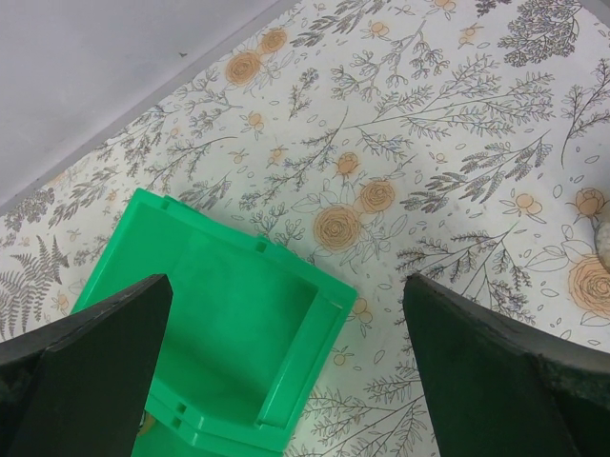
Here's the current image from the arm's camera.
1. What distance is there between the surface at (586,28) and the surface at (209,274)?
About 35.3 centimeters.
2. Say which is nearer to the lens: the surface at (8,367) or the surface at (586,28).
The surface at (8,367).
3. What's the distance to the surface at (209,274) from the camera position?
About 36.1 centimeters.
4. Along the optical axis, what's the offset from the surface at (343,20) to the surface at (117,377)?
About -28.8 centimeters.
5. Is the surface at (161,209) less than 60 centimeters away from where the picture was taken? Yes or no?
Yes.
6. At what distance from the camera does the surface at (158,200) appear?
About 30.5 centimeters.
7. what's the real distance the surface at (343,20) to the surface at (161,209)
About 24.9 centimeters.
